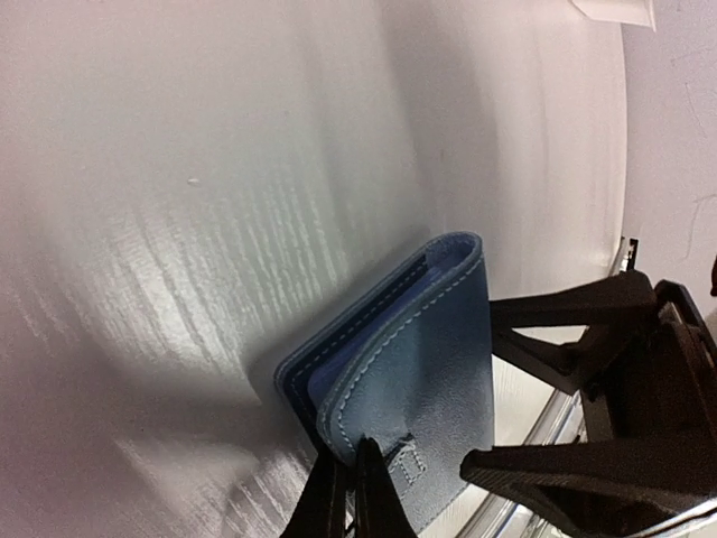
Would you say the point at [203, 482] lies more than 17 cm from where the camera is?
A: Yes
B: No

B

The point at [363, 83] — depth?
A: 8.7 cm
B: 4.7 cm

A

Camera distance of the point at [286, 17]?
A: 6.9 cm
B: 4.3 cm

A

